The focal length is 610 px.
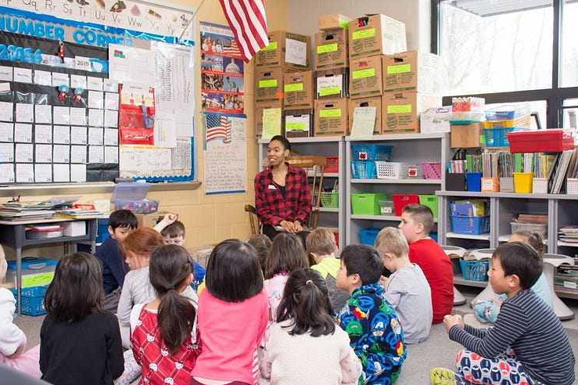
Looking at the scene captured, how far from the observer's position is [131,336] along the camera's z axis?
2.45 meters

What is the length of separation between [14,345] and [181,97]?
353cm

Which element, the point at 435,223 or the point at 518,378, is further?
the point at 435,223

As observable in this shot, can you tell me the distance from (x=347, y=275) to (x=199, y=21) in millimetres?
3841

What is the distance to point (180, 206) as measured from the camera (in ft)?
18.7

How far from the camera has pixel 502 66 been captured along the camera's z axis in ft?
18.6

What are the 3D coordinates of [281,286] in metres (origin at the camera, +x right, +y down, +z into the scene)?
(-0.04, 0.45, 2.95)

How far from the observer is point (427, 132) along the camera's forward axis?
5274mm

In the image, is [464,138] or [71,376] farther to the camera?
[464,138]

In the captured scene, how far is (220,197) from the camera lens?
240 inches

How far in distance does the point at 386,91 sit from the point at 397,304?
255cm

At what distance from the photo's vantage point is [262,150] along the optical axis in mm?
6362

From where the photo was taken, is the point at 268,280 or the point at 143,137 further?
the point at 143,137

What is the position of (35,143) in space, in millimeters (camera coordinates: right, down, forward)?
(-1954, -377, 4678)

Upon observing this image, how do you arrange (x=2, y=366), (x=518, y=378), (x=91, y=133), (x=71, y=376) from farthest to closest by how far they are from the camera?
(x=91, y=133) → (x=518, y=378) → (x=71, y=376) → (x=2, y=366)

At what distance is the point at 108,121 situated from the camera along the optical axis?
5.12 meters

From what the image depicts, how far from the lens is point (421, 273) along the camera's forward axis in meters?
3.57

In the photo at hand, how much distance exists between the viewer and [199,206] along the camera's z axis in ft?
19.3

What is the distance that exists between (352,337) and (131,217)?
5.98 ft

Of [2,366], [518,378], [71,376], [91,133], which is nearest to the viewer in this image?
[2,366]

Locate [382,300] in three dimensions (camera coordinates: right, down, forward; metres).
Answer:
(0.44, 0.50, 2.83)

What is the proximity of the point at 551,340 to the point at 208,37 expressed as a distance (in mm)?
4398

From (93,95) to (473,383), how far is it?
3.68m
